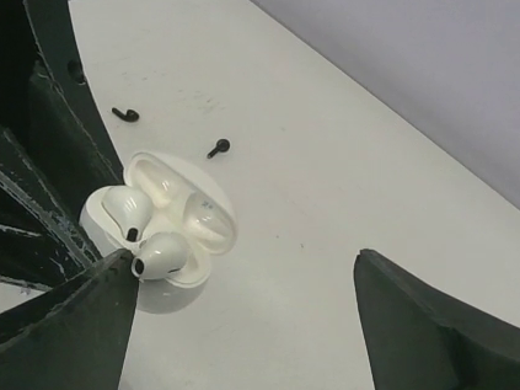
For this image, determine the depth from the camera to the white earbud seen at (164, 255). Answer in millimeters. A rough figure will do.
I'd say 152 mm.
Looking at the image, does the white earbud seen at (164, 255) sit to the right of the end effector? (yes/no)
No
